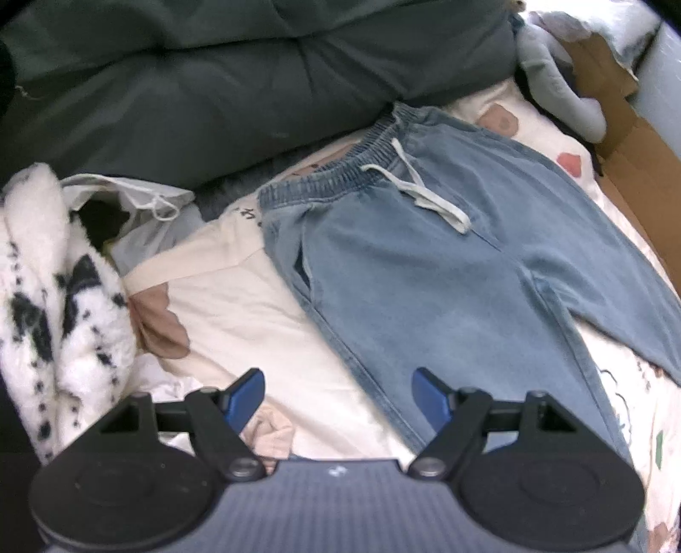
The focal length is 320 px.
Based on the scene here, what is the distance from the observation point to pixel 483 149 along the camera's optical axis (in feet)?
1.486

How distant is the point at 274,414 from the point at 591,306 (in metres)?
0.475

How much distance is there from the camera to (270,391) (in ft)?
1.042

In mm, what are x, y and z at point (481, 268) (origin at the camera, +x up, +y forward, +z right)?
(45, 375, 183)

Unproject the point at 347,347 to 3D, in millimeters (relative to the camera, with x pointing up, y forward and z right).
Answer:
(-45, 321, 10)

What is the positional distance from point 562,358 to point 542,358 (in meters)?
0.038

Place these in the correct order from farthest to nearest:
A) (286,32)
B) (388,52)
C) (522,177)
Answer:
(522,177) → (388,52) → (286,32)

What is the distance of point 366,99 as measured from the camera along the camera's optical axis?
16.48 inches

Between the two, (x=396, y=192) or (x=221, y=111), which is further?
(x=396, y=192)

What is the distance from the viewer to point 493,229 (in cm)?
40.0

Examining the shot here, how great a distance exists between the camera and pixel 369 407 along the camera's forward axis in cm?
32.4

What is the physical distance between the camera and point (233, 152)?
38.4 cm

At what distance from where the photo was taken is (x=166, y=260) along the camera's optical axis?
0.341 meters

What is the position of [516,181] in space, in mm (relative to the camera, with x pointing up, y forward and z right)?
(203, 439, 296)

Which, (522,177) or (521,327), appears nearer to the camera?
(521,327)

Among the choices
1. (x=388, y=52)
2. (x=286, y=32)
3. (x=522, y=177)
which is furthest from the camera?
(x=522, y=177)

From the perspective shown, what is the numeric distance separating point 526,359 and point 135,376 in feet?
1.452

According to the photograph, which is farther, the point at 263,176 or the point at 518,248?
the point at 263,176

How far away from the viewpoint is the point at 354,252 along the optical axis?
0.378 m

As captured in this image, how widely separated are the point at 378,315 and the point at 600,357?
360 mm

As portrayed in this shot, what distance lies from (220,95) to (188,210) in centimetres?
17.2

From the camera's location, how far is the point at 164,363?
1.031 feet

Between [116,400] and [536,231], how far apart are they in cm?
56.1
